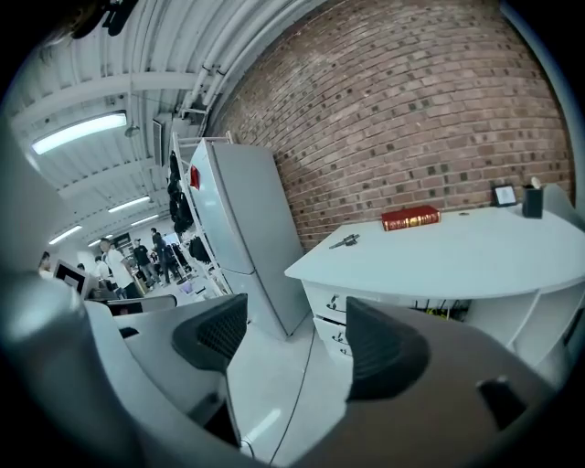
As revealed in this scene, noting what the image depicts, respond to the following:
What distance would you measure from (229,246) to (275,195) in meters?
0.493

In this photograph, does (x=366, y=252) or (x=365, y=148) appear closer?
(x=366, y=252)

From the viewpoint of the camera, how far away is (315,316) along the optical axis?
1.951ft

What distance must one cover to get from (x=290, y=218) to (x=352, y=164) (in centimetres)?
60.5

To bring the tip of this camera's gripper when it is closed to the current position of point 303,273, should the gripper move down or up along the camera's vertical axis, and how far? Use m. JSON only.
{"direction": "down", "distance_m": 0.097}

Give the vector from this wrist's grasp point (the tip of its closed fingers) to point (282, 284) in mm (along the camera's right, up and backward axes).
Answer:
(-72, -328, -856)

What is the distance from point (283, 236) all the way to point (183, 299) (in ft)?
8.049

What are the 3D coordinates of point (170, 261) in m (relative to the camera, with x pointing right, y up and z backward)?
(-3.821, -0.920, -3.391)

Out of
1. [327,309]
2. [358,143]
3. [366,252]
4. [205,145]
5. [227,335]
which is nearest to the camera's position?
[227,335]

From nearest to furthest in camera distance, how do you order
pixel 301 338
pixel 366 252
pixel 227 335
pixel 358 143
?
pixel 227 335 → pixel 366 252 → pixel 358 143 → pixel 301 338

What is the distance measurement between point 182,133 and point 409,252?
274.6 centimetres

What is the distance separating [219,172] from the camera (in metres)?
0.686

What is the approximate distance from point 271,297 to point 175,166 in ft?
4.431

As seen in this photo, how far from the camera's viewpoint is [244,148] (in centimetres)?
82.4

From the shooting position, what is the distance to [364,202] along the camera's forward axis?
31.10 inches

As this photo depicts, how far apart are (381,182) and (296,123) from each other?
71.9 cm

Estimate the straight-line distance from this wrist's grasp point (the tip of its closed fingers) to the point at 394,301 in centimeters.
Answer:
34.8

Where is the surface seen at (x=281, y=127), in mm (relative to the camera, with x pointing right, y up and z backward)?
(-102, 837, -946)

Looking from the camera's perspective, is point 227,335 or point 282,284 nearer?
point 227,335

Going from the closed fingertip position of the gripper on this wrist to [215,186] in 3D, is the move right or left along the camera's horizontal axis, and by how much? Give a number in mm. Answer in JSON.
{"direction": "left", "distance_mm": 420}

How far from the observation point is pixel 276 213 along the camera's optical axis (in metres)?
1.000

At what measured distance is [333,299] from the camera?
1.556ft

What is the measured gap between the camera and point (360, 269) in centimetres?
39.5

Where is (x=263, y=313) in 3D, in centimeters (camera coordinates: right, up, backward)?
(-22.0, -59.0, -91.2)

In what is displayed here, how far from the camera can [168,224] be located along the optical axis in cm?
425.9

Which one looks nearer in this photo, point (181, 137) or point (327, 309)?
point (327, 309)

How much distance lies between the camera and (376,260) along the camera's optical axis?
40.6cm
